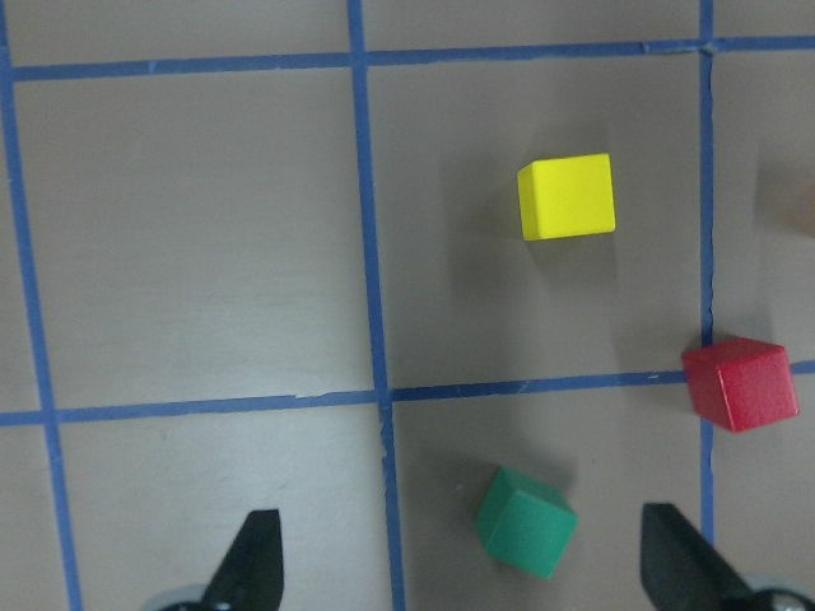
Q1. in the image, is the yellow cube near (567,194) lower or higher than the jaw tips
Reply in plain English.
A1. The yellow cube near (567,194) is higher in the image.

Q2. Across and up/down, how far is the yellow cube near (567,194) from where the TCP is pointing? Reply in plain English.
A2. To aim the arm at the yellow cube near (567,194), jog it 3.4 inches right and 4.1 inches up.

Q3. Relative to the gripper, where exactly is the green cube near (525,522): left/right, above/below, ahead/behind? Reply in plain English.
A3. Getting the fingertips onto the green cube near (525,522) requires moving 2.5 inches right, 4.4 inches down and 8.9 inches forward.

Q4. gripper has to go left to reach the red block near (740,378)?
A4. No

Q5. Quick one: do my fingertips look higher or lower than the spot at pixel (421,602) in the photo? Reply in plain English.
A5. The fingertips are higher in the photo.

